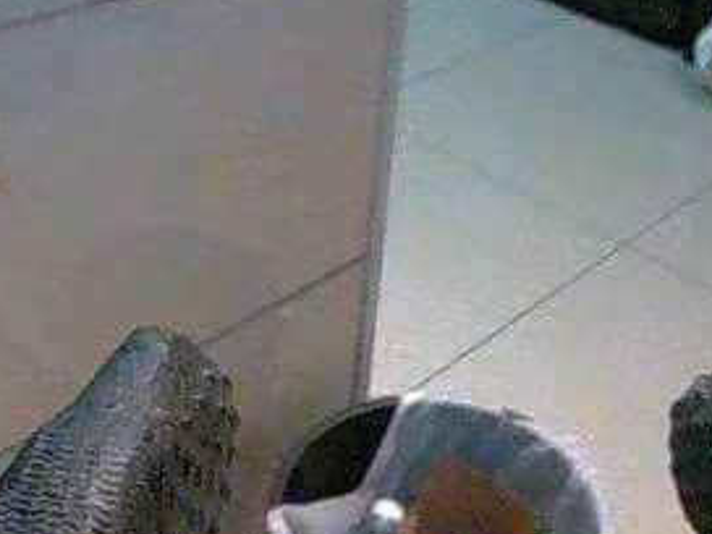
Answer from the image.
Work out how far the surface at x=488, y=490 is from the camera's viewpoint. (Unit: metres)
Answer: About 0.812 metres.
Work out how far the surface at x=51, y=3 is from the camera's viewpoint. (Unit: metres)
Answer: About 0.508 metres.
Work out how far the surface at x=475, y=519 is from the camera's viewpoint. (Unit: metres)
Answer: About 0.817 metres.
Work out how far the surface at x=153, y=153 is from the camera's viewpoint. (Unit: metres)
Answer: About 0.601 metres.
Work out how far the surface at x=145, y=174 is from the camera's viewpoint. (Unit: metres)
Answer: About 0.606 metres.
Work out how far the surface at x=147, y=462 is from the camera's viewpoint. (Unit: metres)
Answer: About 0.078 metres.
